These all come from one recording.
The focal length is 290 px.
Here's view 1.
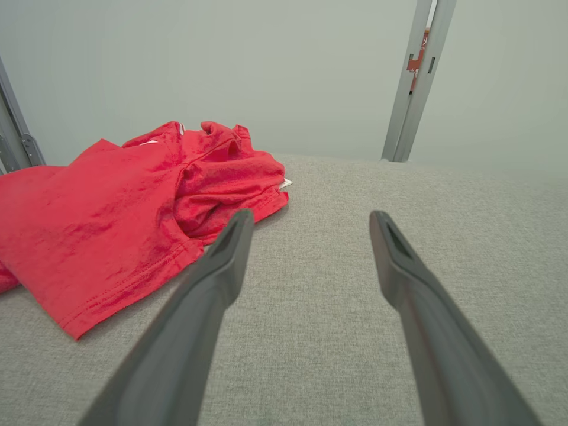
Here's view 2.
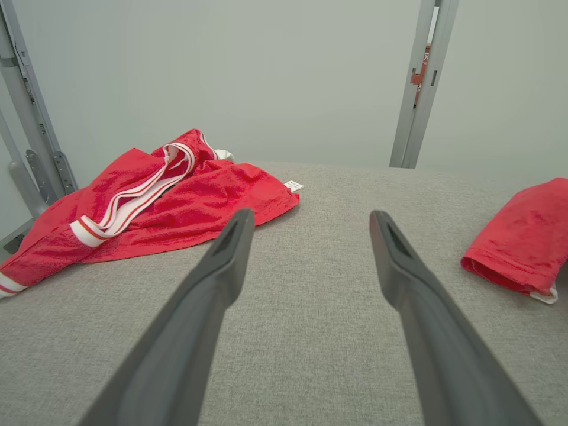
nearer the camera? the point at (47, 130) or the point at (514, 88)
The point at (514, 88).
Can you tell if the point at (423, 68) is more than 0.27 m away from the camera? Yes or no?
Yes.
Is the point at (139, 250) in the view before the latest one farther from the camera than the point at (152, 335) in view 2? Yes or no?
Yes.
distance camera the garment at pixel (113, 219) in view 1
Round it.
0.24 m.
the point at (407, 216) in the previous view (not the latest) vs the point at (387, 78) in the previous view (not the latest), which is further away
The point at (387, 78) in the previous view (not the latest).
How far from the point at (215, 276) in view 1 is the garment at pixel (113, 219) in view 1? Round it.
0.20 m.
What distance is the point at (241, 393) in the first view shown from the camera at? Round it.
0.18 m.
